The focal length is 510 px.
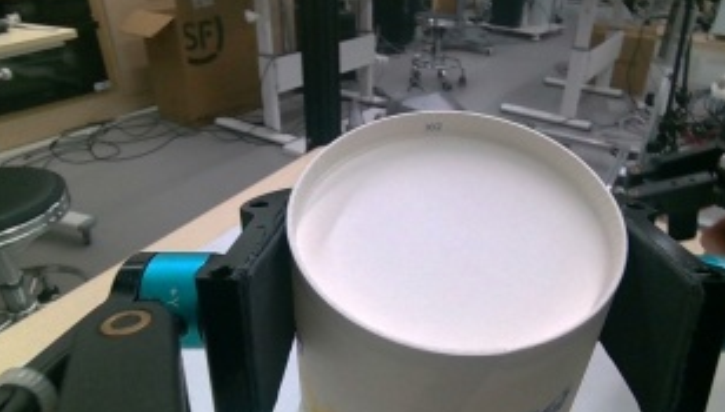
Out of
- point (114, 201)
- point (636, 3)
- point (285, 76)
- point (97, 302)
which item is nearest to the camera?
point (97, 302)

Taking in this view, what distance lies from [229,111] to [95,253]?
1277mm

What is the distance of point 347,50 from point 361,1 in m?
0.365

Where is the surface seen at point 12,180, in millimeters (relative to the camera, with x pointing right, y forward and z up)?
(-749, 1145, 55)

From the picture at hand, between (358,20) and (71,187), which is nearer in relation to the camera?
(71,187)

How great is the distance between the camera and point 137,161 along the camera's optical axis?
88.35 inches

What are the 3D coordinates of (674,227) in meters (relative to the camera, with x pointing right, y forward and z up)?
(0.196, 0.308, -0.013)

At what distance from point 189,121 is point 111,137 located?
0.355 metres

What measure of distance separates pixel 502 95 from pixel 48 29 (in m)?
2.394

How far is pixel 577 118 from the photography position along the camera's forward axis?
2.676 metres

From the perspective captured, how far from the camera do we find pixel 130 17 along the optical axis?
251.0 centimetres

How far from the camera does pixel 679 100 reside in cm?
180.6

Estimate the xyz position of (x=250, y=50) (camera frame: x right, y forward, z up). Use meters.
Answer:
(-0.571, 2.703, 0.801)

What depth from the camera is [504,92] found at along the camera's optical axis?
315.3 centimetres

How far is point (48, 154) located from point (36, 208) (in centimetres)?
146.8

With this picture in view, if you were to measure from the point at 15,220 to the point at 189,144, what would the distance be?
56.05 inches

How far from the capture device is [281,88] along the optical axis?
233.0cm

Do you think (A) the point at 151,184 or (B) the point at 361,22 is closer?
(A) the point at 151,184

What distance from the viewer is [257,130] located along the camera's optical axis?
8.060 ft

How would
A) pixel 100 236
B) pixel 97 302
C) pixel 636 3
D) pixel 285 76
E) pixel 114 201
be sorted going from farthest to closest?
1. pixel 285 76
2. pixel 114 201
3. pixel 100 236
4. pixel 636 3
5. pixel 97 302

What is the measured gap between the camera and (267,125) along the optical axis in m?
2.427

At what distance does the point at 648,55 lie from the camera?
113.98 inches

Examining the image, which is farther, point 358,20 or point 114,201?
point 358,20
